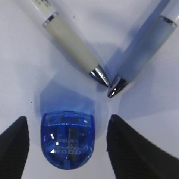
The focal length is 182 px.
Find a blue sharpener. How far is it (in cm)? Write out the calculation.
Location: (66, 140)
Edge pixels: (67, 110), (67, 169)
Apparent size = 169 − 110 = 59 px
Actual size ≈ 4.1 cm
Distance from the camera = focal length × actual size / apparent size = 182 × 4.1 / 59 = 12.6 cm
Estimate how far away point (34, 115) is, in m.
0.137
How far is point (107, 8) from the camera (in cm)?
10.8
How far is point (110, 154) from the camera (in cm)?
11.1
